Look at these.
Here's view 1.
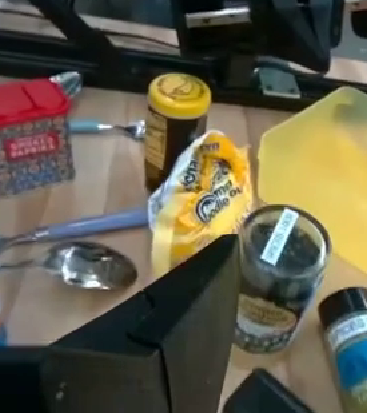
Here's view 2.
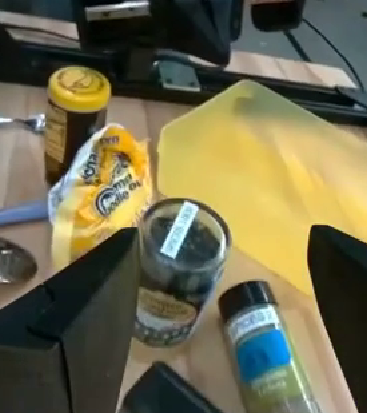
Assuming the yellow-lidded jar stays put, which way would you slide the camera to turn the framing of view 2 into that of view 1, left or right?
Left.
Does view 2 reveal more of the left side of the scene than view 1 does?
No.
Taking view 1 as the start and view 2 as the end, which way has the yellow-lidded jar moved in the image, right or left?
Left.
